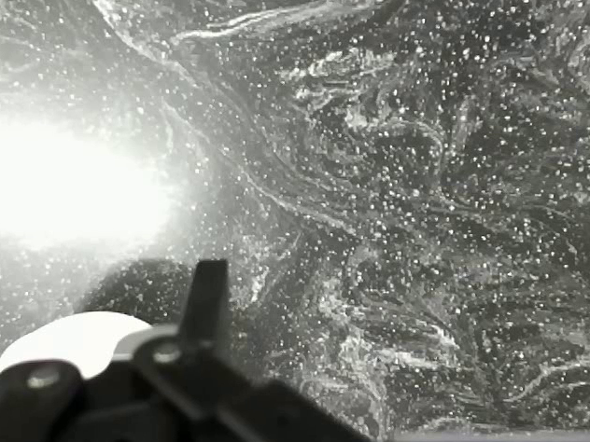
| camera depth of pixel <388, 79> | 317 mm |
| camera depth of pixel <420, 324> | 357 mm |
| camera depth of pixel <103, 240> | 386 mm |
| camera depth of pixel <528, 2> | 291 mm |
